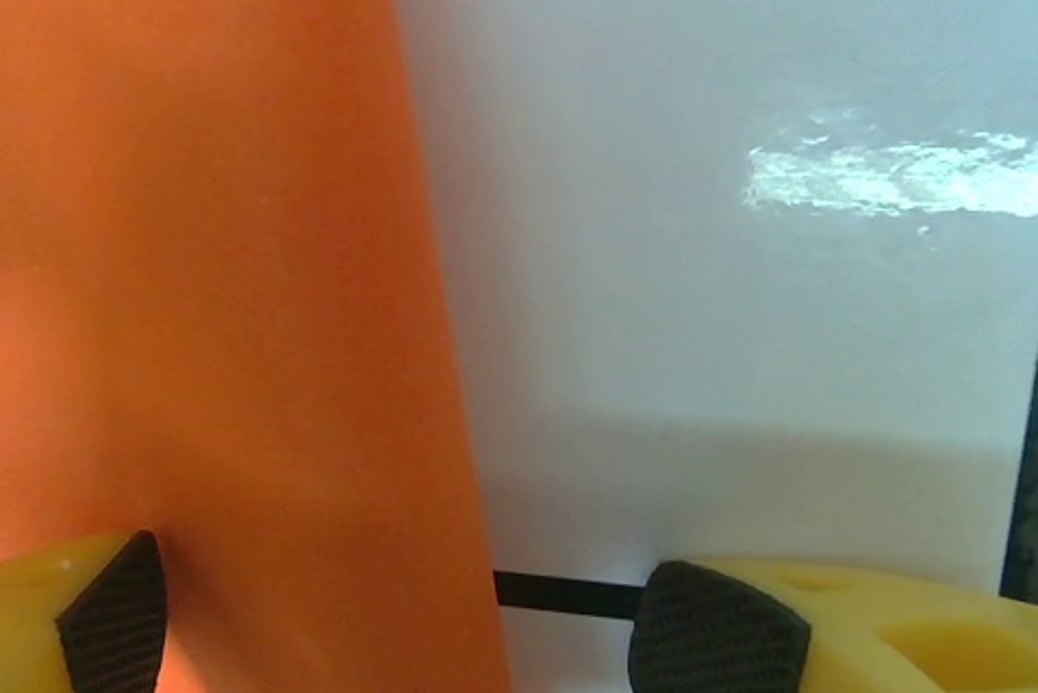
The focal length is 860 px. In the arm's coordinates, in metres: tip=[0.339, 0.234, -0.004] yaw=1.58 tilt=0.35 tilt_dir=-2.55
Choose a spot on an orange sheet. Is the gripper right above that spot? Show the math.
Orange sheet: pixel (68, 174)
Where the gripper would land: (426, 571)
Error right in the picture ≈ -0.033 m
Error up in the picture ≈ 0.044 m
Picture right, in the arm's axes = (cos(yaw), sin(yaw)) = (cos(1.58), sin(1.58)) = (-0.009, 1.000)
Picture up, in the arm's axes = (-sin(yaw), cos(yaw)) = (-1.000, -0.009)
Move = error right · picture right + error up · picture up = -0.033 · (-0.009, 1.000) + 0.044 · (-1.000, -0.009) = (-0.044, -0.033) m
Goal = tip + move = (0.339, 0.234) + (-0.044, -0.033) = (0.295, 0.201) m
Length of the move = √((-0.044)² + (-0.033)²) = 0.055 m
Lined up (within 0.02 m)? 0.055 ≥ 0.02, so no
